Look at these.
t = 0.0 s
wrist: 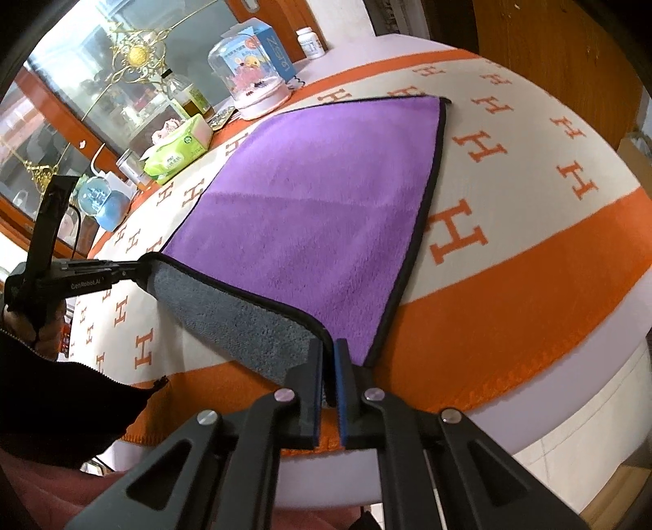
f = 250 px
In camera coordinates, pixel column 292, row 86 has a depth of 16.0 in.
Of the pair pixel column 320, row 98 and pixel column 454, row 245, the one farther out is pixel column 320, row 98.
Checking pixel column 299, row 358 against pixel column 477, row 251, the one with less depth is pixel column 299, row 358.
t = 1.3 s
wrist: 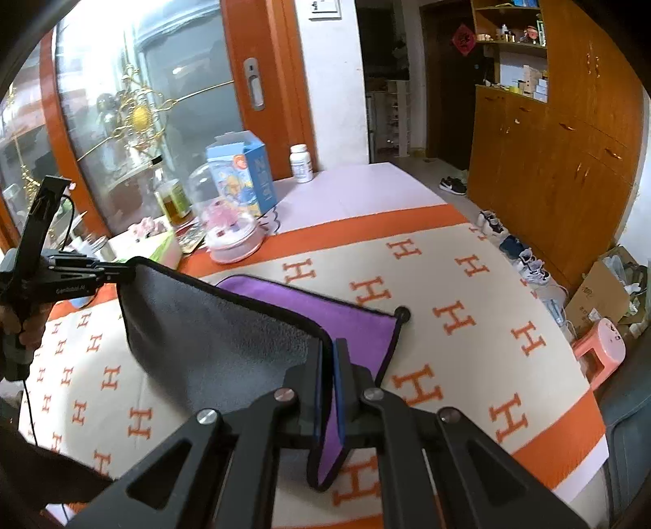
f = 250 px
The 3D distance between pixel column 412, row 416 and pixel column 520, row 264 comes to 67.1 in.
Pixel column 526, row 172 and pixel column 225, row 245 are 72.5 in apart.
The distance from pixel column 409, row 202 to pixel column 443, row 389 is 15.9 in.
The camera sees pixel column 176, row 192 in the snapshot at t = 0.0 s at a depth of 14.3 in.
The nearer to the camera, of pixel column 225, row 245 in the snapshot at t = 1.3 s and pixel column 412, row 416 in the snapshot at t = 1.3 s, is pixel column 412, row 416 in the snapshot at t = 1.3 s.
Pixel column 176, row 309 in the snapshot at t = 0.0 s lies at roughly 8.1 in from the camera.
